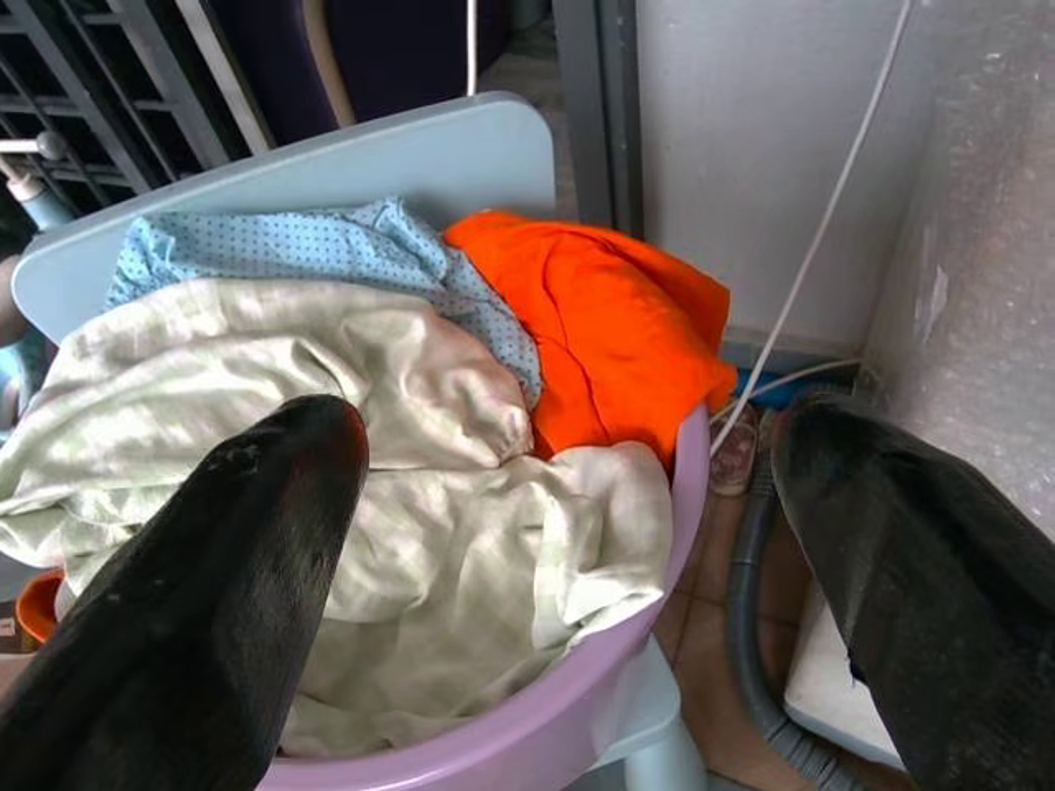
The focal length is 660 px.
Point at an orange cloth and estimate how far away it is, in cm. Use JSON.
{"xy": [623, 322], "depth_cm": 35.6}
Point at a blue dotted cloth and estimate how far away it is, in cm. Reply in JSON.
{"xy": [375, 246], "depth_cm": 40.8}
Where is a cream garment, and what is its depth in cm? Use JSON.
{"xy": [488, 556], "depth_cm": 32.1}
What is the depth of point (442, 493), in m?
0.33
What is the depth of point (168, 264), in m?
0.38
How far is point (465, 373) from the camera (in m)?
0.37
